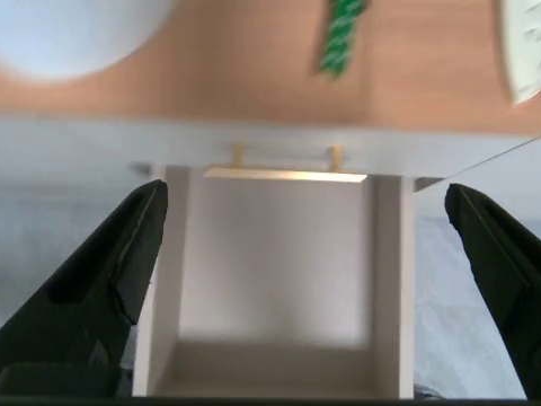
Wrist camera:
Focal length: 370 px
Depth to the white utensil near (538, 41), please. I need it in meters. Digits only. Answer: 0.207
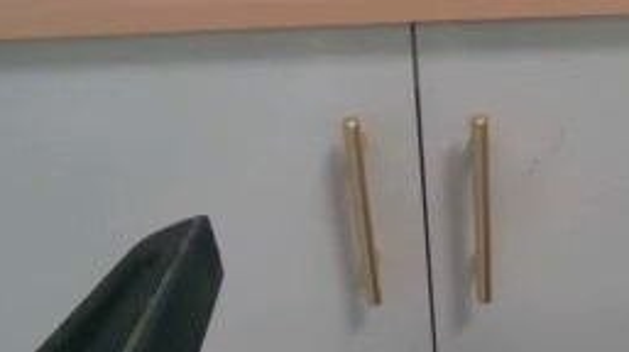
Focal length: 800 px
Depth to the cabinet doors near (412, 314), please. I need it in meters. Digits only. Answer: 0.598
